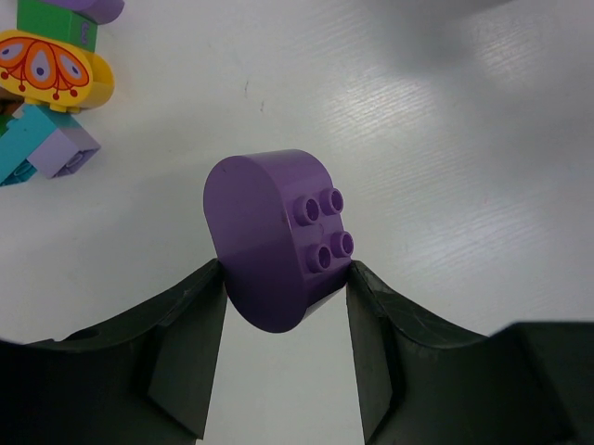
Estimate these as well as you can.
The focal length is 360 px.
If a cursor moved straight across the picture from right to left, would it pass the teal lego at (28, 132) before the rounded purple brick at (273, 204)?
Answer:
No.
Suppose the teal lego at (28, 132) gets bumped leftward in the photo. Does that move it toward the centre?
Answer:
No.
Suppose a caption reads 'the rounded purple brick at (273, 204) appears on the right side of the lilac brick at (69, 147)'. Is the caption correct?
Answer:
Yes.
One statement says the lilac brick at (69, 147) is right of the image centre; another says it is left. Which should be accepted, the second or the first?
Answer:
The second.
Is `depth(the green brick at (48, 20)) - depth(the rounded purple brick at (273, 204))` negative or positive?
Answer:
Positive.
